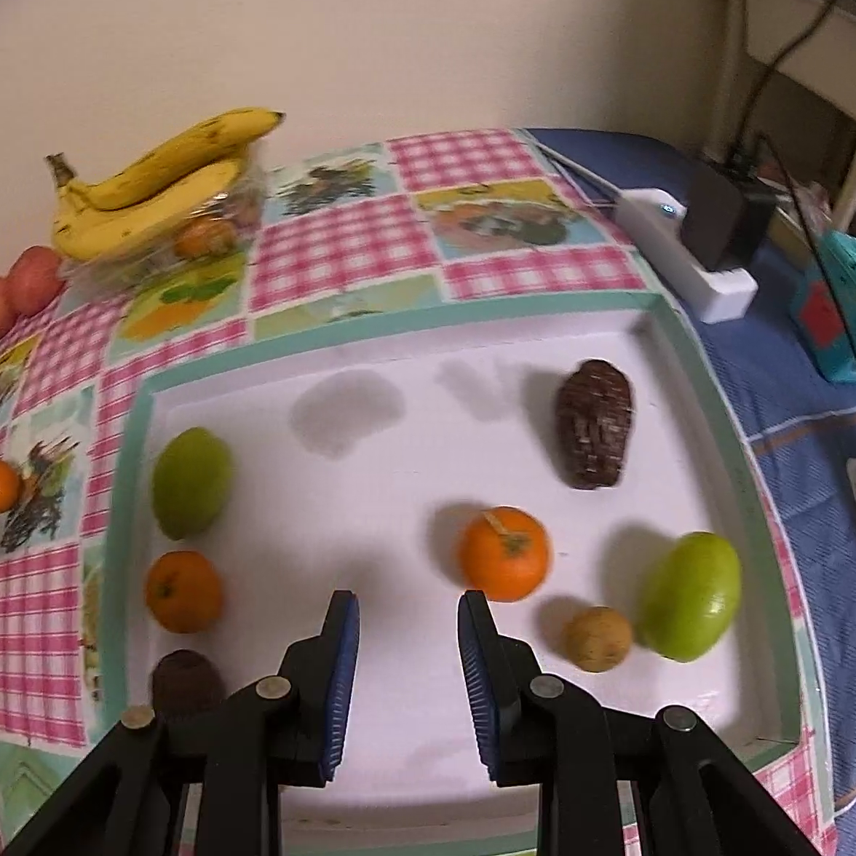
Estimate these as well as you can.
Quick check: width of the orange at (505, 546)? 33 mm
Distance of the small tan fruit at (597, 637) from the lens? 143 mm
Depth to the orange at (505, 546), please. 152 mm
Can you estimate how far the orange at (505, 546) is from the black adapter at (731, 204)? 228 mm
